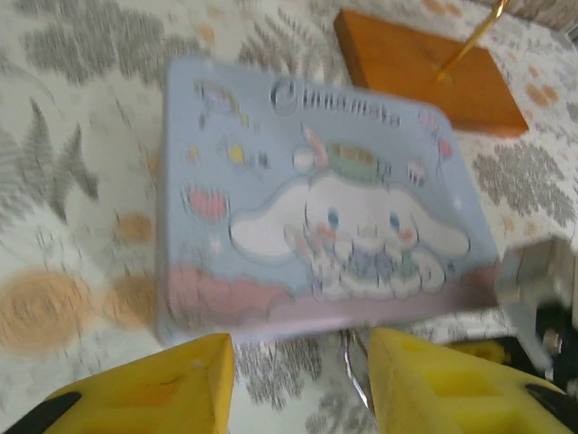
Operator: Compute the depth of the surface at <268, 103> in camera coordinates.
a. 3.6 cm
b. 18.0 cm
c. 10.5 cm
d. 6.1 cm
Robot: b
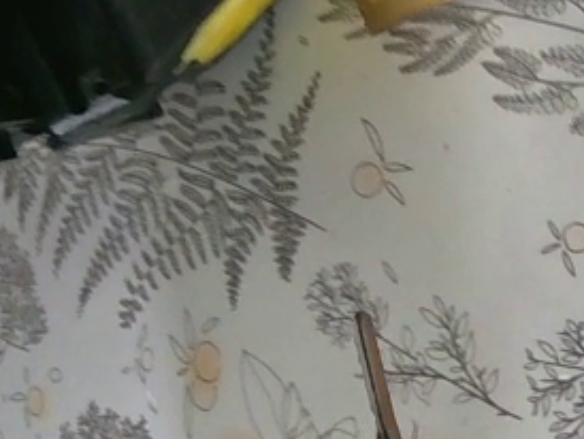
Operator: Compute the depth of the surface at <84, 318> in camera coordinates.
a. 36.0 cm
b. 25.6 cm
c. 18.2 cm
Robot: b
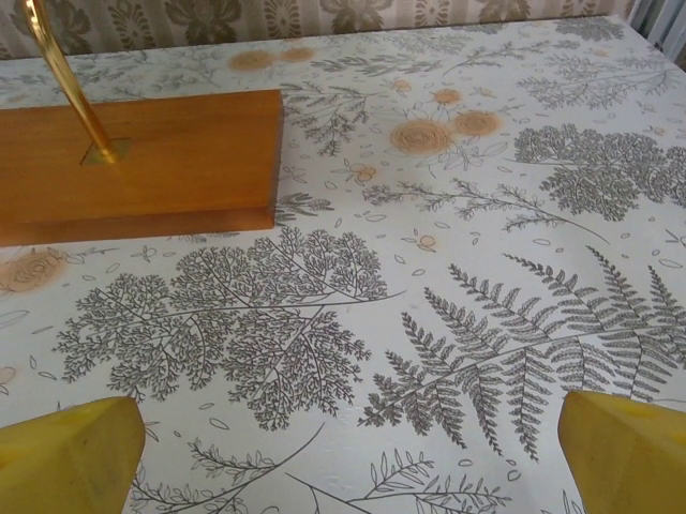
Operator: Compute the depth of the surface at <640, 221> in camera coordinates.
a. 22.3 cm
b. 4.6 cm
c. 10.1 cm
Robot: a
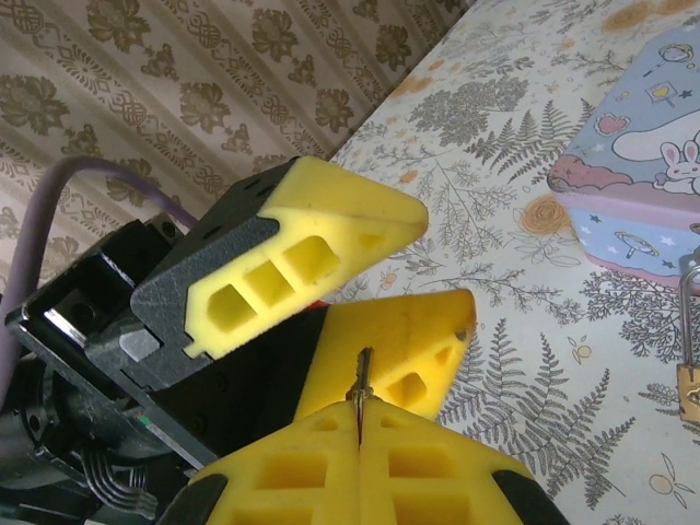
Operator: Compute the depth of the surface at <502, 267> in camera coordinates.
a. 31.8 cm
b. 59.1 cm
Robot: a
